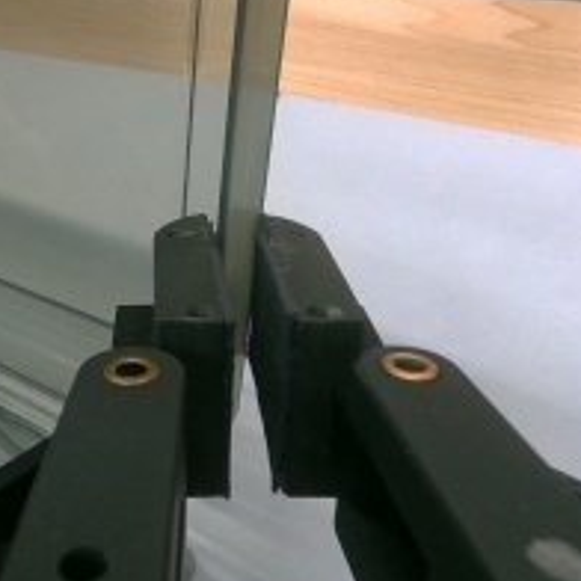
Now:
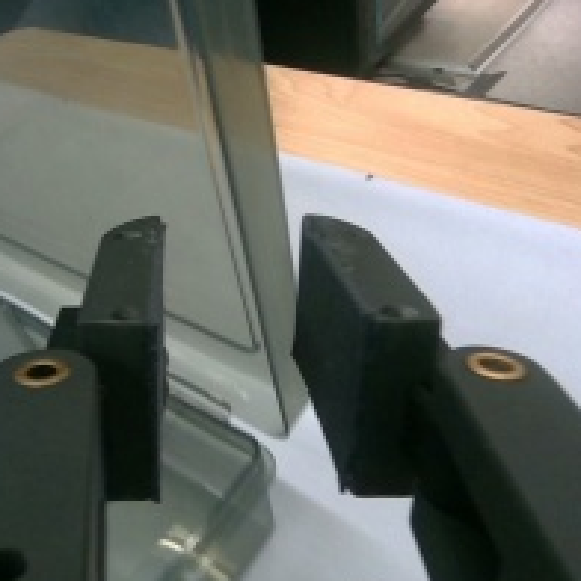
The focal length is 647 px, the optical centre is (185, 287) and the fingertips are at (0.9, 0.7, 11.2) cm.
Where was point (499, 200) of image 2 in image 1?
[432, 108]
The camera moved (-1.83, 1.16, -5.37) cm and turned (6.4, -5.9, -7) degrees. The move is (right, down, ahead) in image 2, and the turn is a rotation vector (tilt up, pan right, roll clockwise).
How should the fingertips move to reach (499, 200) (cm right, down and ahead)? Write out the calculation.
Same point in image 1: (432, 108)
Lens distortion: small
With the camera's turn undone = (432, 108) rotated by (-6.4, 5.9, 7) degrees = (522, 213)
Disparity in x = 522 − 499 = 23 px
Pixels from centre = 522 − 185 = 337 px
Depth = (focal length × move right − pixels from centre × move ahead) / disparity = (647 × (-1.83) − 337 × (-5.37)) / 23 = (-1184.01 − (-1809.69)) / 23 = 625.68 / 23 = 27.2 cm
Right of the camera = (x − centre x) × depth / focal length = (499 − 185) × 27.2 / 647 = 13.2 cm
Down from the camera = (y − centre y) × depth / focal length = (200 − 287) × 27.2 / 647 = -3.7 cm
From the fingertips = (right, down, depth) − fingertips = (13.2, -3.7, 27.2) − (0.9, 0.7, 11.2) = (12.3, -4.4, 16.0) cm
If I closed now, would that point be between the fingertips? no
